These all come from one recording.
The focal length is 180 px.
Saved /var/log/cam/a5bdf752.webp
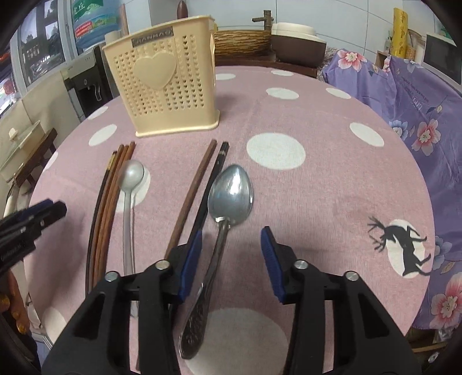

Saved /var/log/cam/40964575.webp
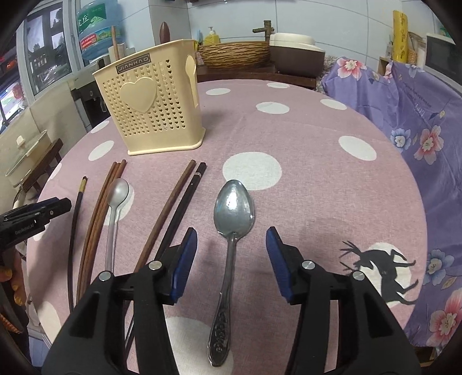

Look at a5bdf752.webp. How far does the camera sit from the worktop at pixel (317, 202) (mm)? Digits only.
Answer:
151
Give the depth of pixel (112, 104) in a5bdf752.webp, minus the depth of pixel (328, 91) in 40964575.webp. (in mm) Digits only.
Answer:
-157
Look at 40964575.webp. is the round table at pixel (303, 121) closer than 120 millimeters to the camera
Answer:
no
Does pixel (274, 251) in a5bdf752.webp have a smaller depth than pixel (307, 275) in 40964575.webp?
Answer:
no
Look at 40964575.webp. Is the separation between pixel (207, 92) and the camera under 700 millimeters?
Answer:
yes
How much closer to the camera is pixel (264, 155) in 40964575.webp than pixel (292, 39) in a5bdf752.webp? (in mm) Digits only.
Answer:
236
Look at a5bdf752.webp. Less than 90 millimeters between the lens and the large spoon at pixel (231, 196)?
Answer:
no
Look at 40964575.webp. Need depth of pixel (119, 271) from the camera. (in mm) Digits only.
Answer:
129
